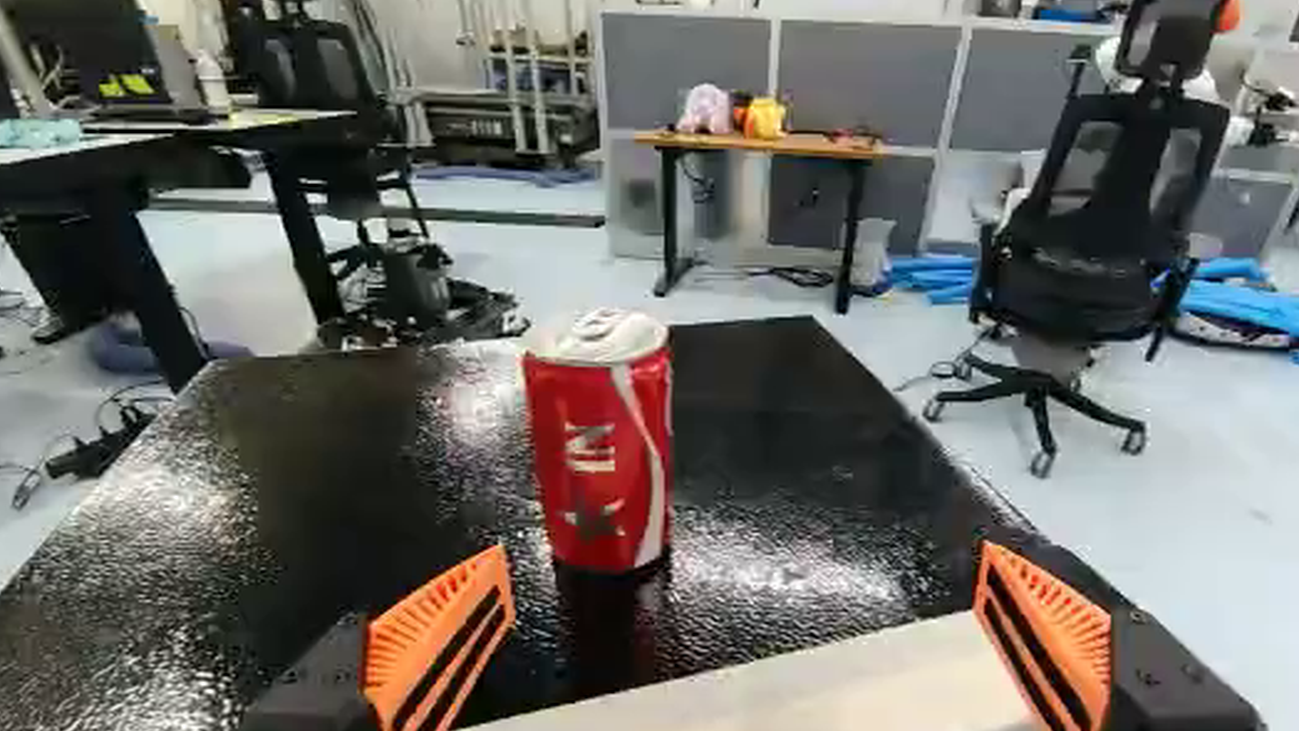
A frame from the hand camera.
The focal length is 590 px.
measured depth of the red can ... 213 mm
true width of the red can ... 54 mm
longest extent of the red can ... 111 mm
